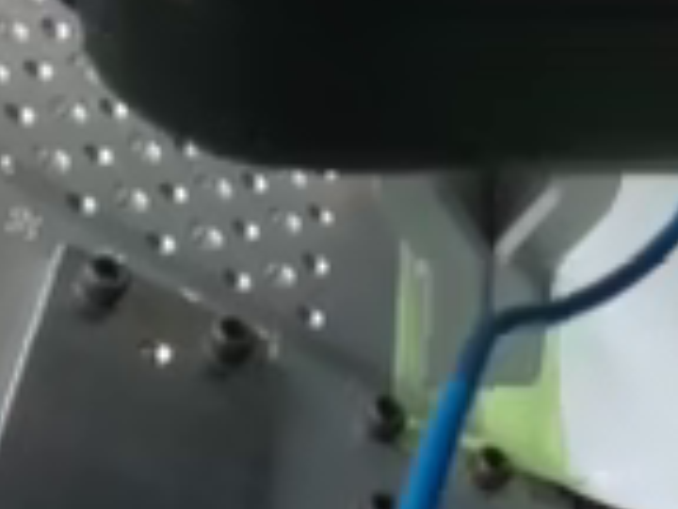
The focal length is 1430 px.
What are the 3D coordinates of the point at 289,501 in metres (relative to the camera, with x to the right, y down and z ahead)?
(-0.010, 0.051, 0.292)

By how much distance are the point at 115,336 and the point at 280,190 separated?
89mm

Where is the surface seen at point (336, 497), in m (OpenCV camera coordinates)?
(0.000, 0.051, 0.301)

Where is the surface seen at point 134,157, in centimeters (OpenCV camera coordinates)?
(-4.9, -2.3, 34.5)

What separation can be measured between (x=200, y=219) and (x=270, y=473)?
0.074 meters

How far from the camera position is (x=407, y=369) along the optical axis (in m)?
0.345

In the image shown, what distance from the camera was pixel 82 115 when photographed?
0.347 m

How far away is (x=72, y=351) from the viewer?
11.13 inches

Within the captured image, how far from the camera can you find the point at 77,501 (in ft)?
0.843

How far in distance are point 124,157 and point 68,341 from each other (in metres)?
0.071

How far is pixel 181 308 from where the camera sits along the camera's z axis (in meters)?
0.309

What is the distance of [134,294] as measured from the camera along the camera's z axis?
304mm

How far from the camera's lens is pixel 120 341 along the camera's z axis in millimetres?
292

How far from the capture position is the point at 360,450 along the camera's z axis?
1.033ft

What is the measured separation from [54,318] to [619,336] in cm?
18.8

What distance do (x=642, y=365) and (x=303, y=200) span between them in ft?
0.370

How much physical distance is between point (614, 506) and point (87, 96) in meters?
0.165

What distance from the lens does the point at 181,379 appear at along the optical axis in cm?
29.4
